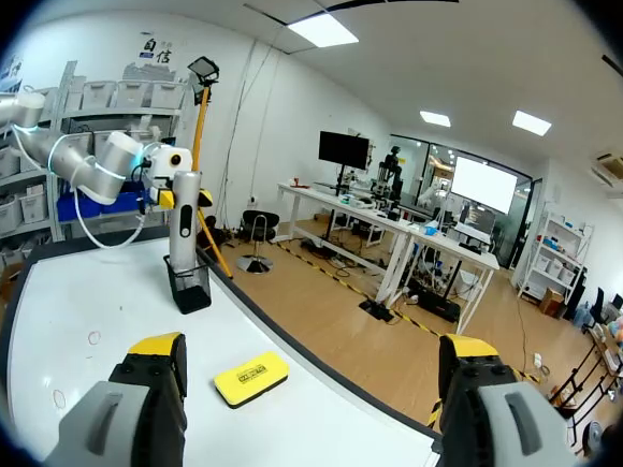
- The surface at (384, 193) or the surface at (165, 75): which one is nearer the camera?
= surface at (165, 75)
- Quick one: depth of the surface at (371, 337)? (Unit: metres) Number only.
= 1.48
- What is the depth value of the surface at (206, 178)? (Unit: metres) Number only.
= 2.44
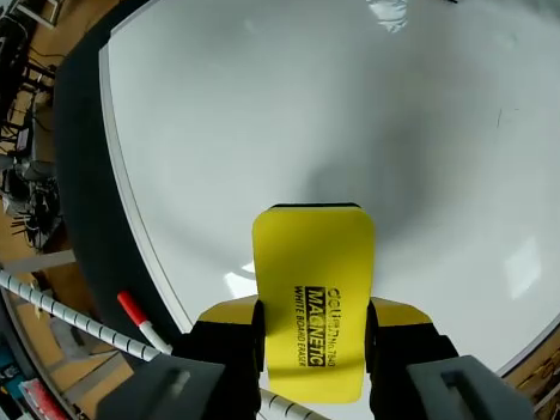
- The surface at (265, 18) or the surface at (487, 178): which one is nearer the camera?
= surface at (487, 178)
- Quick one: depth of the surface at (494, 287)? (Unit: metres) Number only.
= 0.16
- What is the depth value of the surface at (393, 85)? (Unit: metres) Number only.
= 0.17
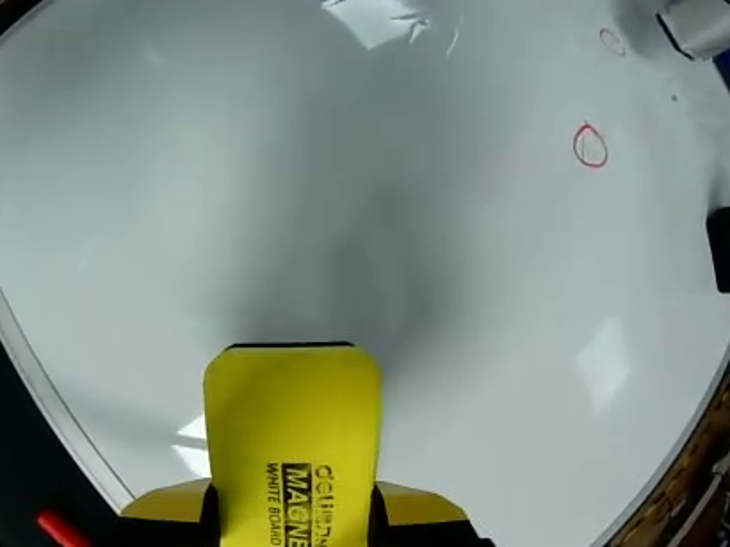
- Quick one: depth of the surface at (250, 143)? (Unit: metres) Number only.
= 0.17
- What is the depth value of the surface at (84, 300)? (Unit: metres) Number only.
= 0.14
